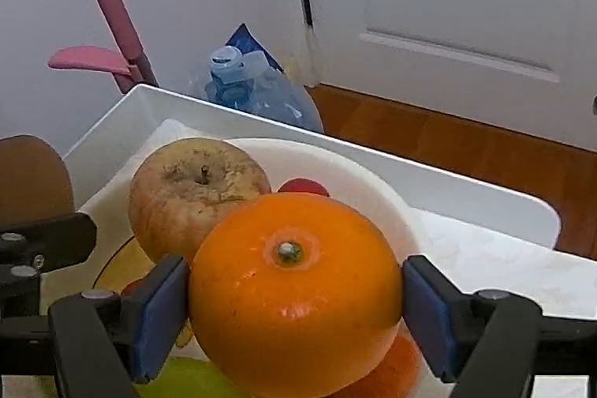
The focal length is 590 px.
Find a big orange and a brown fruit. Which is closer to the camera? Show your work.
Big orange: at (293, 295), depth: about 12.0 cm
Brown fruit: at (188, 185), depth: about 27.0 cm
Depths: 12.0 < 27.0
Closer: big orange
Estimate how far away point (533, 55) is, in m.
1.207
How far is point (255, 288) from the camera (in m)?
0.122
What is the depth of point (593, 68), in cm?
114.4
